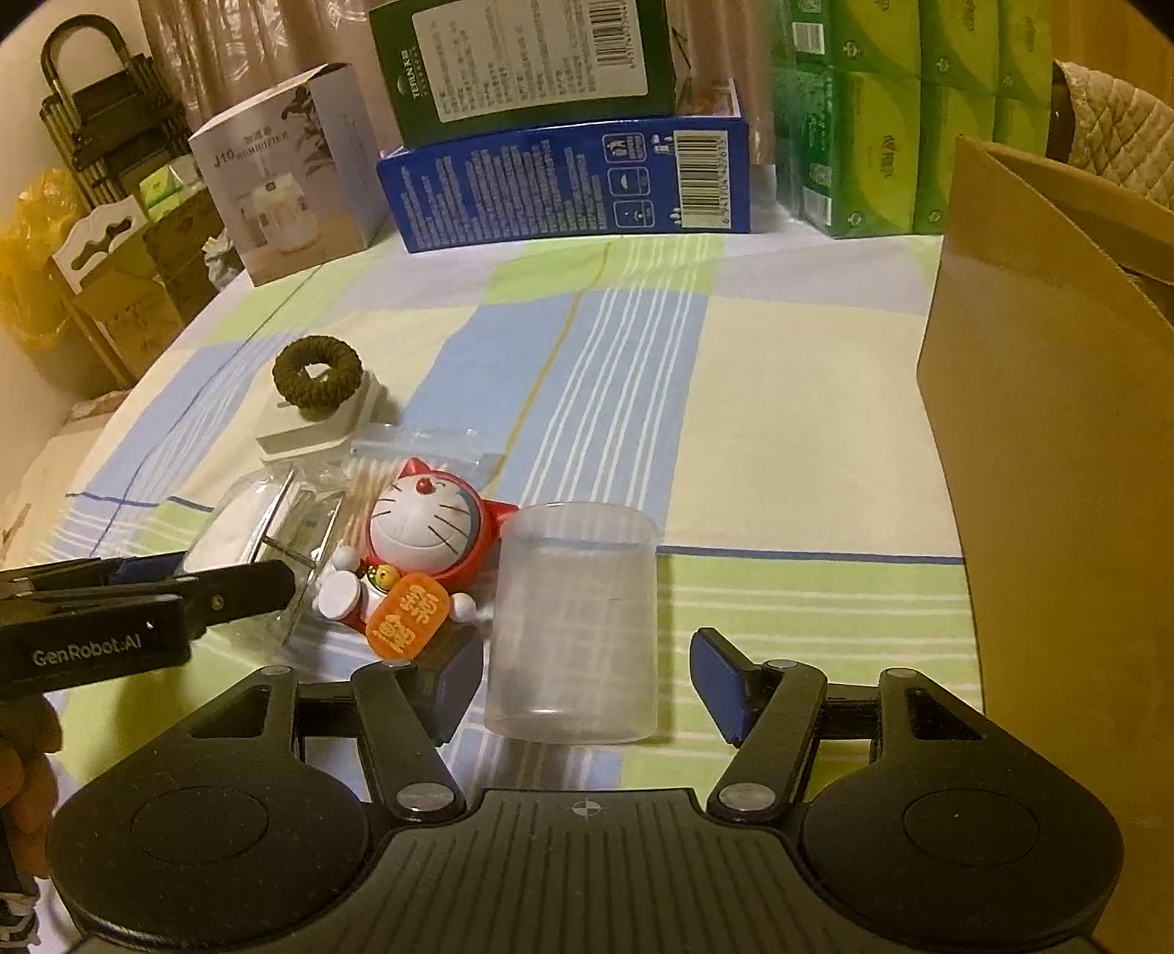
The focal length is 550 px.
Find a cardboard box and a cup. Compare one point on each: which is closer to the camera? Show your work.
Cardboard box: at (287, 160), depth: about 35.1 cm
Cup: at (572, 643), depth: about 16.9 cm
Comparison: 16.9 < 35.1
Answer: cup
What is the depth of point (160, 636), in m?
0.11
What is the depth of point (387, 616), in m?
0.17
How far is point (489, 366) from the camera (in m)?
0.29
